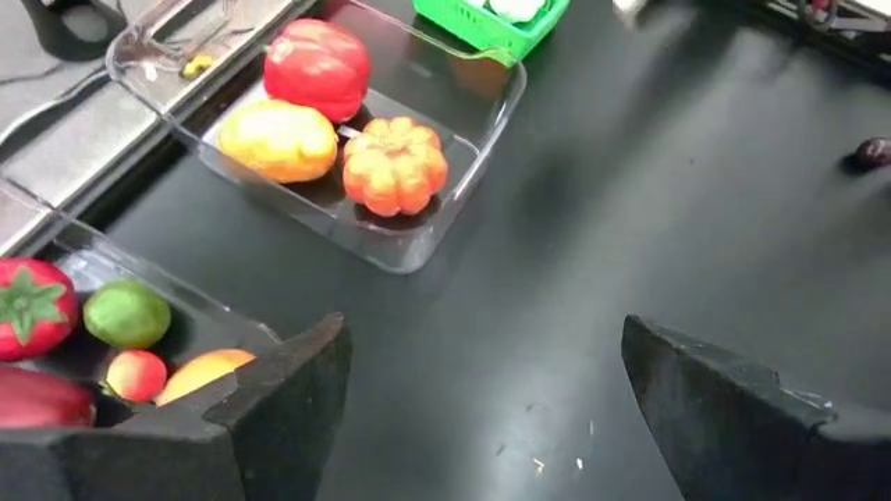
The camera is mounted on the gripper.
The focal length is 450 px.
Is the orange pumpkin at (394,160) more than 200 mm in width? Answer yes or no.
No.
